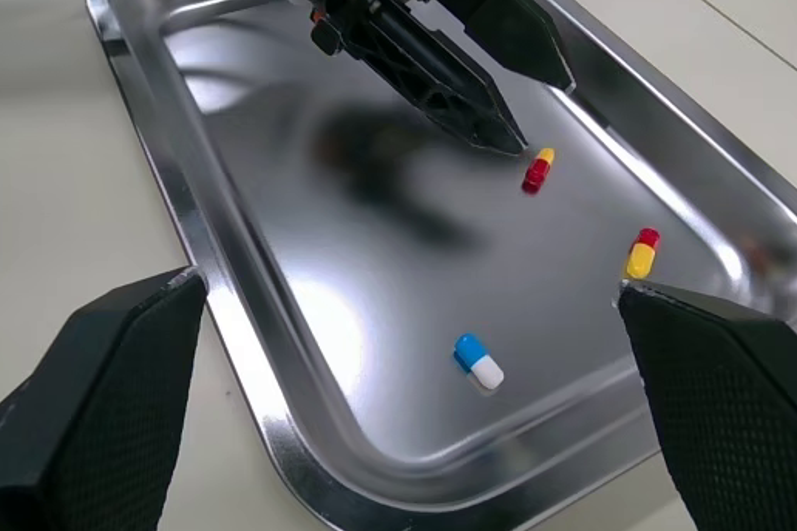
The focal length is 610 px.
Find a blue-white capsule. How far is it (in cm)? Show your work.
Position in the image: (471, 355)
Edges: (458, 338), (497, 388)
Apparent span = √((497 - 458)² + (388 - 338)²) = 63 px
True span ≈ 2.0 cm
Depth = focal length · true span / apparent span = 610 · 2.0 / 63 = 19.4 cm
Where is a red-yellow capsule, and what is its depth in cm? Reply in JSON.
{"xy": [541, 165], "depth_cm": 24.8}
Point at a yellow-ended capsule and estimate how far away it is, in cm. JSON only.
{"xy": [643, 255], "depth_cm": 22.7}
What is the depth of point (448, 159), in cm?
25.5
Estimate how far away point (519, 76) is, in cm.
28.9
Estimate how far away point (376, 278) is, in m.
0.220
